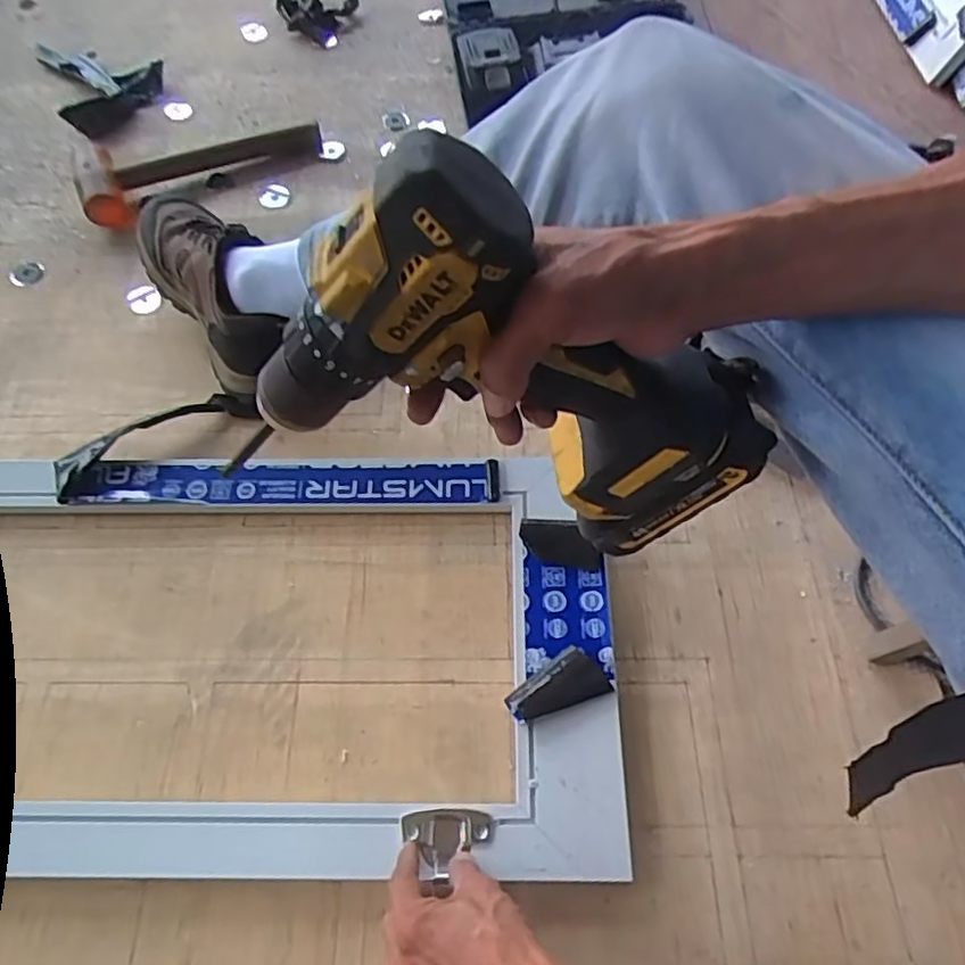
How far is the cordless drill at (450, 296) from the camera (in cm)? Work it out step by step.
Edge pixels: (284, 330), (775, 446)
Real size across the line of sight: about 24.3 cm
Size in the image = sqrt((775 - 284)^2 + (446 - 330)^2) = 505 px
Focal length: about 700 px
Depth = focal length * real size / size in the image = 700 * 24.3 / 505 = 33.7 cm
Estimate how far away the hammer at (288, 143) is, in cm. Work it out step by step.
Edge pixels: (73, 177), (322, 153)
Real size across the line of sight: about 29.4 cm
Size in the image = sqrt((322 - 73)^2 + (177 - 153)^2) = 250 px
Depth = focal length * real size / size in the image = 700 * 29.4 / 250 = 82.3 cm
